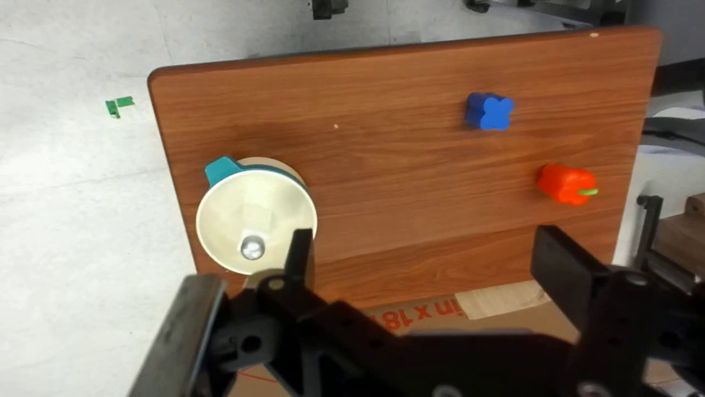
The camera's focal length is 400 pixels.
Input: Compared with 1.9 cm, is the blue flower-shaped block near 491,108 wider?
A. No B. Yes
Output: B. Yes
Input: Could you work out how the blue flower-shaped block near 491,108 must move to reach the orange-red pepper near 566,182, in terms of the camera's left/right, up/down and forward/back?
A. 10 cm to the right, 8 cm down, 4 cm forward B. 10 cm to the left, 8 cm down, 4 cm forward C. 10 cm to the right, 8 cm up, 4 cm forward D. 10 cm to the left, 8 cm up, 4 cm forward
Output: A. 10 cm to the right, 8 cm down, 4 cm forward
Input: Is the orange-red pepper slimmer than 2.8 cm?
A. No B. Yes
Output: A. No
